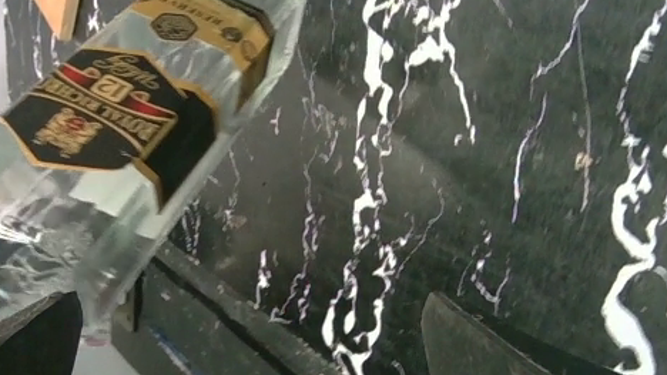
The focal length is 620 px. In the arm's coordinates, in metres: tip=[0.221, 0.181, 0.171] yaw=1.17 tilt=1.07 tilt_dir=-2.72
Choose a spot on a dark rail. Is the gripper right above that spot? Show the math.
Dark rail: pixel (281, 371)
Spot straight below the gripper: (572, 212)
Error right in the image: about -0.183 m
Error up in the image: about -0.143 m
Image right, in the arm's axes = (cos(yaw), sin(yaw)) = (cos(1.17), sin(1.17)) = (0.390, 0.921)
Image up, in the arm's axes = (-sin(yaw), cos(yaw)) = (-0.921, 0.390)
Move = error right * image right + error up * image up = -0.183 * (0.390, 0.921) + (-0.143) * (-0.921, 0.390) = (0.060, -0.224) m
Target = tip + move = (0.221, 0.181) + (0.060, -0.224) = (0.281, -0.043) m
Length of the move = sqrt(0.060^2 + (-0.224)^2) = 0.232 m
Lined up (within 0.02 m)? 0.232 >= 0.02, so no
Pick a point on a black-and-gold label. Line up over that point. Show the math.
Black-and-gold label: pixel (96, 116)
Spot straight below the gripper: (572, 212)
Error right in the image: about -0.110 m
Error up in the image: about 0.038 m
Image right, in the arm's axes = (cos(yaw), sin(yaw)) = (cos(1.17), sin(1.17)) = (0.390, 0.921)
Image up, in the arm's axes = (-sin(yaw), cos(yaw)) = (-0.921, 0.390)
Move = error right * image right + error up * image up = -0.110 * (0.390, 0.921) + 0.038 * (-0.921, 0.390) = (-0.078, -0.086) m
Target = tip + move = (0.221, 0.181) + (-0.078, -0.086) = (0.143, 0.095) m
Length of the move = sqrt((-0.078)^2 + (-0.086)^2) = 0.116 m
Lined up before the move (within 0.02 m)? 0.116 >= 0.02, so no
